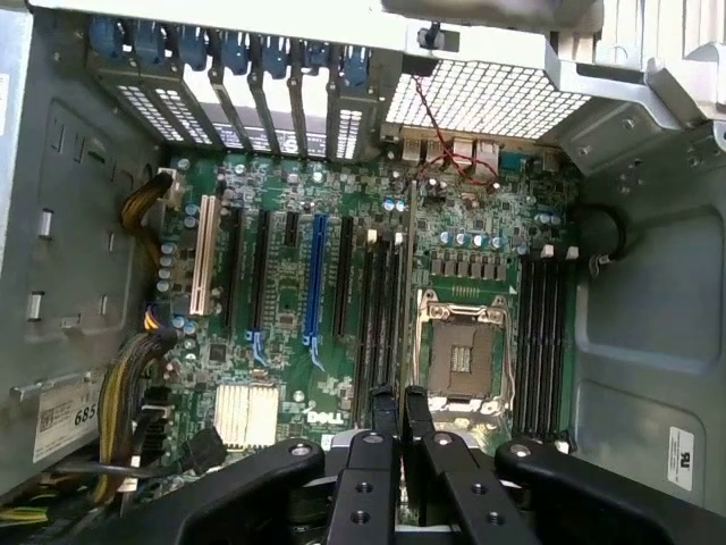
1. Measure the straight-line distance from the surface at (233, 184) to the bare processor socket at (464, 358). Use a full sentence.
In the real scene, the surface at (233, 184) and the bare processor socket at (464, 358) are separated by 8.6 in, point to point.
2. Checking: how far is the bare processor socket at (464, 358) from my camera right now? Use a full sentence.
Looking through the camera, the bare processor socket at (464, 358) is about 13.4 in away.
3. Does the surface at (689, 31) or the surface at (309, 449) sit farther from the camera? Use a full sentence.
Measured from the camera, the farther of the surface at (689, 31) and the surface at (309, 449) is the surface at (689, 31).
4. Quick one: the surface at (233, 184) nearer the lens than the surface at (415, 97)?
Nope.
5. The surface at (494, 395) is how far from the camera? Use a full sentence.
The estimated depth of the surface at (494, 395) from the camera is 13.4 in.
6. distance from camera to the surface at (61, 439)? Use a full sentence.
The surface at (61, 439) lies at roughly 9.2 in from the camera.
